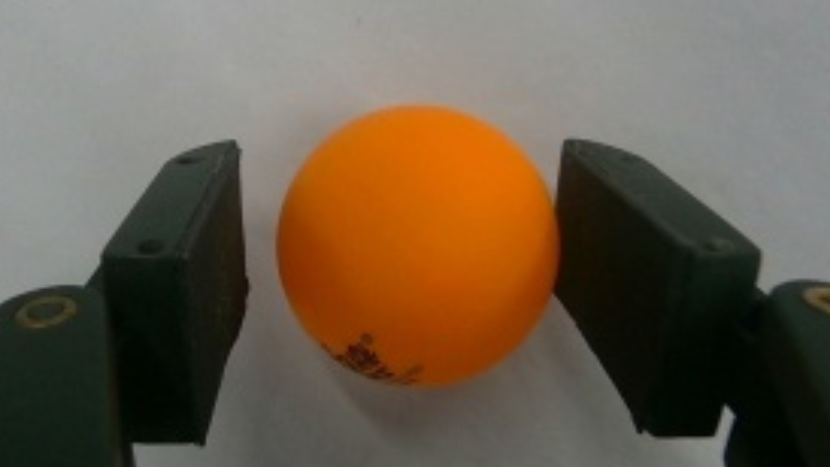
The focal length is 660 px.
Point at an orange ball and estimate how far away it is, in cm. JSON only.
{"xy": [419, 235], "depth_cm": 7.8}
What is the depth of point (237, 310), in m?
0.093
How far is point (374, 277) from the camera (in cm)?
7.9
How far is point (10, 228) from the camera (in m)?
0.119
